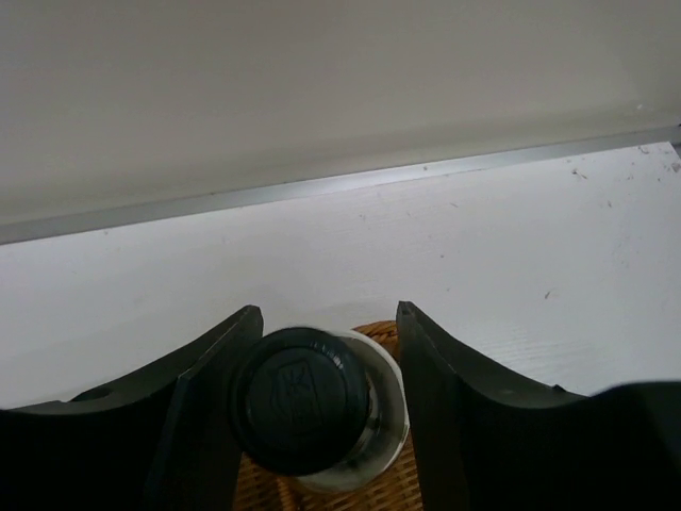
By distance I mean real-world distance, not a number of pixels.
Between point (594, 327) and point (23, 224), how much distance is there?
54.6 cm

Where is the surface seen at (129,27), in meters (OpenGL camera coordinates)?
(-0.137, 0.149, -0.266)

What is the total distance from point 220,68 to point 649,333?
0.41m

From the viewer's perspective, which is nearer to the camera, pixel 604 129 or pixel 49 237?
pixel 49 237

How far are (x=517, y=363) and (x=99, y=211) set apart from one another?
0.42 meters

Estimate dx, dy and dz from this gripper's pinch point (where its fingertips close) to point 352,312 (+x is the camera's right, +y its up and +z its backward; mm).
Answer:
(14, -27, -215)

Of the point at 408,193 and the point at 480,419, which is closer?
the point at 480,419

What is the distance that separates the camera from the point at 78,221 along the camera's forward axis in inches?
16.27

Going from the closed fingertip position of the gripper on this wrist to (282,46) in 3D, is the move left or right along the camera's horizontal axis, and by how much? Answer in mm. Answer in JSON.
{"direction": "left", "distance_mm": 38}

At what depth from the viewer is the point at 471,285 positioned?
1.217 ft

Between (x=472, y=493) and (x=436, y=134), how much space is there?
392mm

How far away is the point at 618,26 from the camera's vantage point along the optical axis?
12.85 inches

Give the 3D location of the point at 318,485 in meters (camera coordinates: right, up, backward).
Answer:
(-0.009, -0.090, -0.166)

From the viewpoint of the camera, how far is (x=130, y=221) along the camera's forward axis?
1.349ft

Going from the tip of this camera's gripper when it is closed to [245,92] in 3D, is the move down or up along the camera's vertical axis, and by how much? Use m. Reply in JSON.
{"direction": "up", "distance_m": 0.152}

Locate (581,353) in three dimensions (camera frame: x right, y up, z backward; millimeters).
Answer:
(198, -78, -343)

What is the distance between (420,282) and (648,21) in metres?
0.27

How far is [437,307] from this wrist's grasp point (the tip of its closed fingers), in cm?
23.3

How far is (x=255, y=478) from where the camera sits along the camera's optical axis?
303 mm

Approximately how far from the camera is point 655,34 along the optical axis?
0.34 meters

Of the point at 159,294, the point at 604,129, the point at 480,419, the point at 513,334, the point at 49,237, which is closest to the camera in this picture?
the point at 480,419

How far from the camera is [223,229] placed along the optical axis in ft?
1.32

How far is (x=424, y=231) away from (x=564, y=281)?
132mm

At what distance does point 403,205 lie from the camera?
0.41 m

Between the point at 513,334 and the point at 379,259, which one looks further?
the point at 379,259

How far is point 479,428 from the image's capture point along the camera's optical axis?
0.06 meters

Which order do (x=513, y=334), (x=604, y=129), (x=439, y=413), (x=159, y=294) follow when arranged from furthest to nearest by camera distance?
(x=604, y=129) → (x=159, y=294) → (x=513, y=334) → (x=439, y=413)
